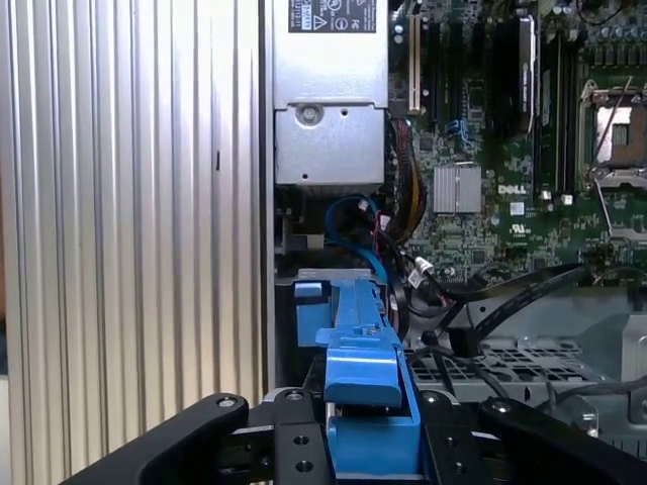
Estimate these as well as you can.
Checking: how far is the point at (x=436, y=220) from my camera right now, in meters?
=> 0.375 m
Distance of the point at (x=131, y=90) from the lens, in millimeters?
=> 393 mm
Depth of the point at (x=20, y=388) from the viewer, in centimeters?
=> 40.5 cm
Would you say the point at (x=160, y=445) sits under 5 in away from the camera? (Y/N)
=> Y
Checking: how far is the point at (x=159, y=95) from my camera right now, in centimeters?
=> 39.4 cm
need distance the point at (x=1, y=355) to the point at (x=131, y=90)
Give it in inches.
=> 13.6 in
